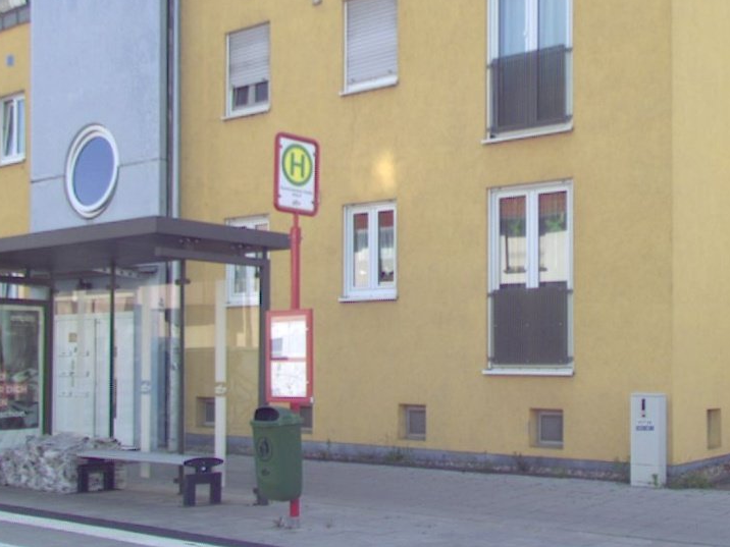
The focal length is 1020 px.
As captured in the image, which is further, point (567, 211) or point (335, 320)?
point (335, 320)

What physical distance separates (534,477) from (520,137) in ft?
12.9

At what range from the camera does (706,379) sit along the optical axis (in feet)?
37.9

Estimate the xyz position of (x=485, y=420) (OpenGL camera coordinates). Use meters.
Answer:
(1.50, -1.75, -12.31)

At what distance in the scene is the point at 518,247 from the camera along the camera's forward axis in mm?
12581

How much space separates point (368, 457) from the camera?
13482mm

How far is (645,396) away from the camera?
1104 centimetres

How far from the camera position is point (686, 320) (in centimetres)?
1112

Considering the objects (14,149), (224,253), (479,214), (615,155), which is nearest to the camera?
(224,253)

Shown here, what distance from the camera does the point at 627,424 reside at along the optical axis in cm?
1113

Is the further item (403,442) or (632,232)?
(403,442)

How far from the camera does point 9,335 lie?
12001 mm

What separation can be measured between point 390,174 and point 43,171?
7284 millimetres

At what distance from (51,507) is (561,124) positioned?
6.97m

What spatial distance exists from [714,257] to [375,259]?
440cm

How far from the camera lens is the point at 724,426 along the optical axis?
469 inches

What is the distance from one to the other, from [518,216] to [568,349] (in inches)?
73.8

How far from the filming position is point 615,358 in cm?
1129

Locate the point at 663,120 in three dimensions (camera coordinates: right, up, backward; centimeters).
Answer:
(329, 162, -1113)

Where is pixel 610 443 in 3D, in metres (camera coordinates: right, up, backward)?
(2.77, -1.86, -11.26)

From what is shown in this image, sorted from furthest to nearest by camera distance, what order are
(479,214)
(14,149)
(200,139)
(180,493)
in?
(14,149) > (200,139) > (479,214) > (180,493)

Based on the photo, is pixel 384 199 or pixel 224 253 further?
pixel 384 199

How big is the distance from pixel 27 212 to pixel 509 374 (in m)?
10.7
